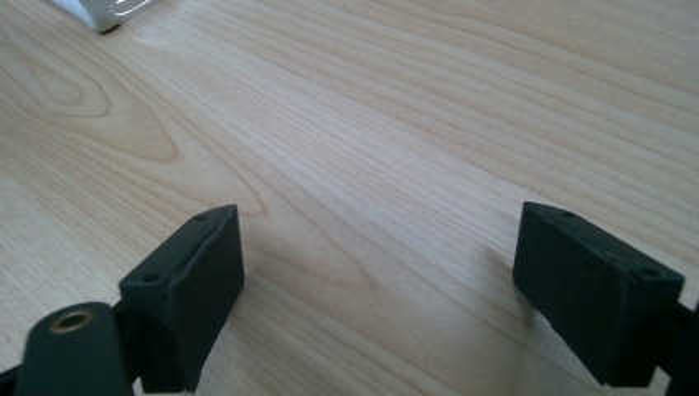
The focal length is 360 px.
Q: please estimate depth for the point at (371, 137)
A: The camera sees the point at (371, 137) at a depth of 0.129 m.
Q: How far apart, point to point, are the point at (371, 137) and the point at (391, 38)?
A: The point at (371, 137) and the point at (391, 38) are 0.056 m apart.
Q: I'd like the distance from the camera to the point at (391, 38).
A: From where the picture was taken, the point at (391, 38) is about 0.156 m away.
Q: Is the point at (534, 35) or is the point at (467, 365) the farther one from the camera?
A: In terms of distance to the camera, between the point at (534, 35) and the point at (467, 365) the larger belongs to the point at (534, 35).
